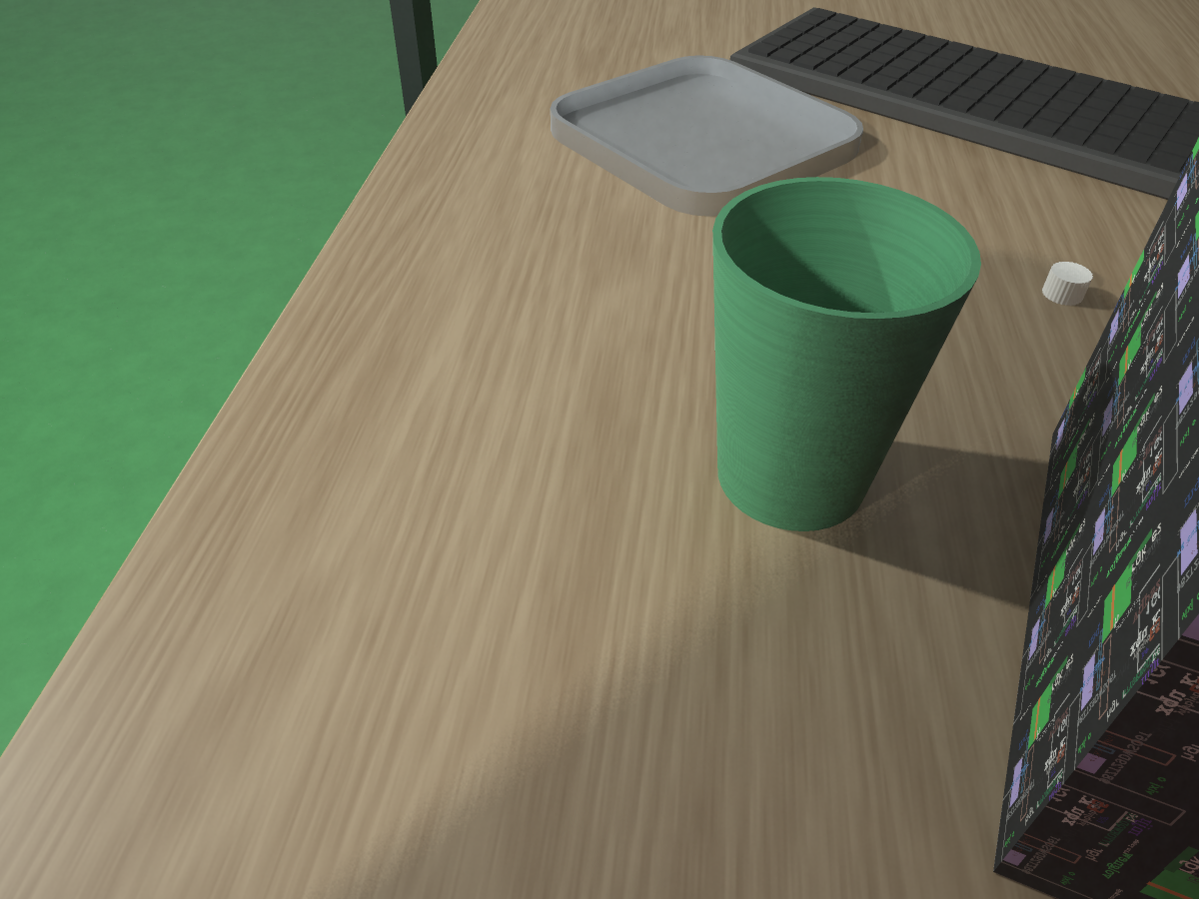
1. Depth to the cup seen at (819, 365), please. Answer in a sentence.
The scene depth at the cup seen at (819, 365) is 29.2 centimeters.
2. Depth to the cap seen at (1067, 283), please. Answer in a sentence.
The scene depth at the cap seen at (1067, 283) is 46.8 centimeters.
3. Depth to the keyboard seen at (985, 98), please. Answer in a sentence.
The scene depth at the keyboard seen at (985, 98) is 61.9 centimeters.
4. Depth to the tray seen at (703, 131), please. Answer in a sentence.
The scene depth at the tray seen at (703, 131) is 61.0 centimeters.
5. Depth to point (143, 750), please. Answer in a sentence.
The scene depth at point (143, 750) is 29.3 centimeters.
6. Depth to point (1006, 761), please. Answer in a sentence.
The scene depth at point (1006, 761) is 29.3 centimeters.
7. Who's closer to the camera, point (828, 276) or point (453, 27)? Answer in a sentence.
Between point (828, 276) and point (453, 27), the one that comes first in depth is point (828, 276).
